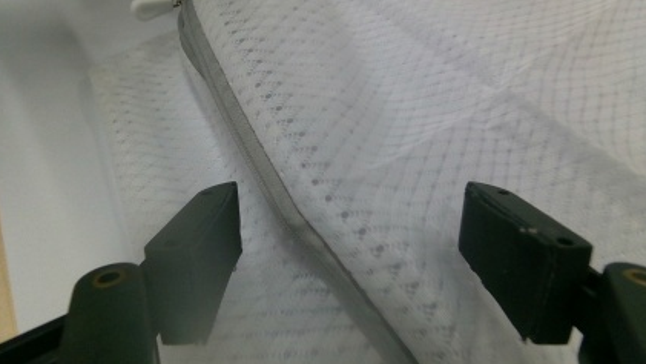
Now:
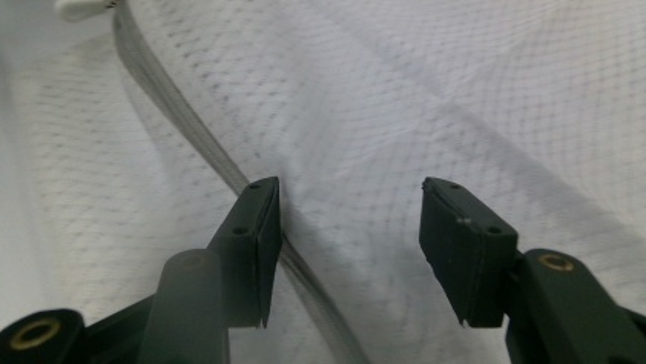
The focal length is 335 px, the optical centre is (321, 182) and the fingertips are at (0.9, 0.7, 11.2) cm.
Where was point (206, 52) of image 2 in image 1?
[261, 51]
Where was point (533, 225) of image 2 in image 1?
[595, 213]
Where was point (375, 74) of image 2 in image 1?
[426, 66]
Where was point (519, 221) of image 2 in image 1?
[579, 209]
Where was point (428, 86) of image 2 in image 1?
[482, 77]
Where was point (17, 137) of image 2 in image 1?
[99, 125]
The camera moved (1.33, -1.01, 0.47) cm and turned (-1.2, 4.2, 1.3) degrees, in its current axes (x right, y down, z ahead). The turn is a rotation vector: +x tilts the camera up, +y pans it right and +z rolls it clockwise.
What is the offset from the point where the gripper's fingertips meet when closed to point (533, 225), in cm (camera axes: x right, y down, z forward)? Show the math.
In image 1: (595, 213)
Lens distortion: small
Corrected for the turn = (595, 213) rotated by (1.2, -4.2, -1.3) degrees = (556, 199)
Disparity in y = 199 − 225 = -26 px
Pixels from centre = 199 − 182 = 17 px
Depth = (focal length × move down − pixels from centre × move ahead) / disparity = (335 × (-1.01) − 17 × 0.47) / (-26) = (-338.35 − 7.99) / (-26) = -346.34 / (-26) = 13.3 cm
Right of the camera = (x − centre x) × depth / focal length = (533 − 321) × 13.3 / 335 = 8.4 cm
Down from the camera = (y − centre y) × depth / focal length = (225 − 182) × 13.3 / 335 = 1.7 cm
From the fingertips = (right, down, depth) − fingertips = (8.4, 1.7, 13.3) − (0.9, 0.7, 11.2) = (7.5, 1.0, 2.1) cm
Would the fingertips close on that exact spot? no
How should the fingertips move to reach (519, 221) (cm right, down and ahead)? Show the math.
In image 1: (579, 209)
Lens distortion: small
Corrected for the turn = (579, 209) rotated by (1.2, -4.2, -1.3) degrees = (542, 195)
Disparity in y = 195 − 221 = -26 px
Pixels from centre = 195 − 182 = 13 px
Depth = (focal length × move down − pixels from centre × move ahead) / disparity = (335 × (-1.01) − 13 × 0.47) / (-26) = (-338.35 − 6.11) / (-26) = -344.46 / (-26) = 13.2 cm
Right of the camera = (x − centre x) × depth / focal length = (519 − 321) × 13.2 / 335 = 7.8 cm
Down from the camera = (y − centre y) × depth / focal length = (221 − 182) × 13.2 / 335 = 1.5 cm
From the fingertips = (right, down, depth) − fingertips = (7.8, 1.5, 13.2) − (0.9, 0.7, 11.2) = (6.9, 0.8, 2.0) cm
Would the fingertips close on that exact spot? no
